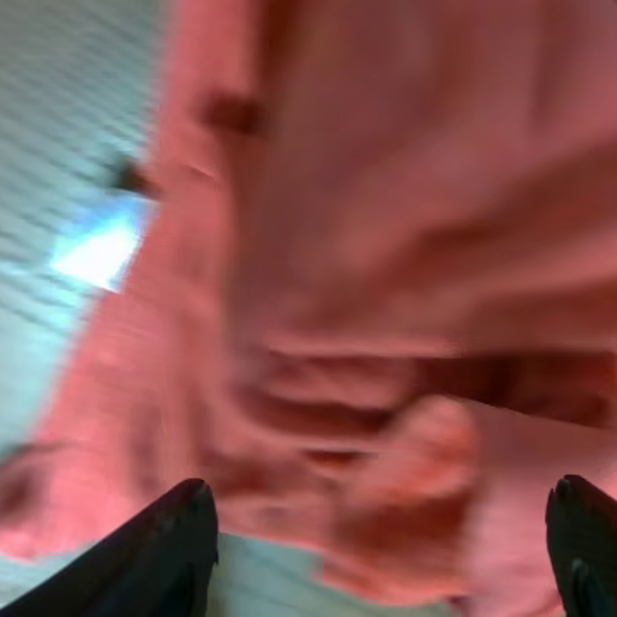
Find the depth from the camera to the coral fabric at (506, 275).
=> 151 millimeters.
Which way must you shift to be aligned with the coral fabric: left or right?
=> Right.
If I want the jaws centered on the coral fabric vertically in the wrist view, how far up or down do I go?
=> Up 14 millimeters.
